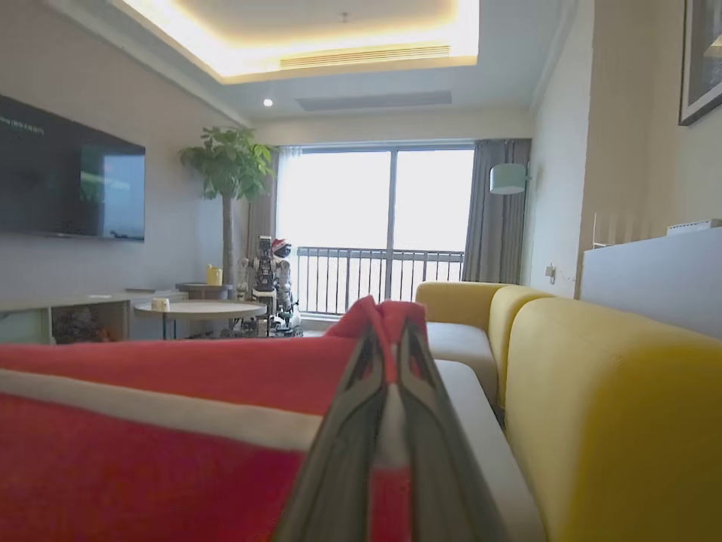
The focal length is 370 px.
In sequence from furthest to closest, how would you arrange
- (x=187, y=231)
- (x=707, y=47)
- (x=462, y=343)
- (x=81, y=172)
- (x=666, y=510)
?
(x=187, y=231) > (x=81, y=172) > (x=462, y=343) > (x=707, y=47) > (x=666, y=510)

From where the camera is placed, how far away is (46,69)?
228.7 cm

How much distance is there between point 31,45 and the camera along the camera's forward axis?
2200mm

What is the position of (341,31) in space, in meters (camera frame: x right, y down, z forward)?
(-0.148, -1.862, 2.895)

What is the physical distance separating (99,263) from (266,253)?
1.08 metres

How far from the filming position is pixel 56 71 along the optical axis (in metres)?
2.34

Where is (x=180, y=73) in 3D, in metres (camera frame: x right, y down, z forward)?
(-1.519, -1.669, 3.209)

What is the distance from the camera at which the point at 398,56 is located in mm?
3018

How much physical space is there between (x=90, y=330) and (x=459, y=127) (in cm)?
343.6

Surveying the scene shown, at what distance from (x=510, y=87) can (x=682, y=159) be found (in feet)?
7.36

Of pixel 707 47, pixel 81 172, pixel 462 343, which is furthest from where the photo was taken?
pixel 81 172

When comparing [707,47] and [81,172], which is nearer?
[707,47]

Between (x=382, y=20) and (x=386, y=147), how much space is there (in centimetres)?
125.8

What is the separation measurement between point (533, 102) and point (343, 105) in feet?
6.08

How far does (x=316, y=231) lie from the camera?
13.004ft

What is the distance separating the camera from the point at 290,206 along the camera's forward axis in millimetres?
4044

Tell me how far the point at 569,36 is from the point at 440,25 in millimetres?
921

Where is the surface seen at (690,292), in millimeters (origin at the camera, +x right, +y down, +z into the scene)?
(765, 50, 805)

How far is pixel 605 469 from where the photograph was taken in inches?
22.12

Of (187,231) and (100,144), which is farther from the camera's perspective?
(187,231)

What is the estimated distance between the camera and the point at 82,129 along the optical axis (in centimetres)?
244.0

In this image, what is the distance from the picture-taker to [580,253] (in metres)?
1.68
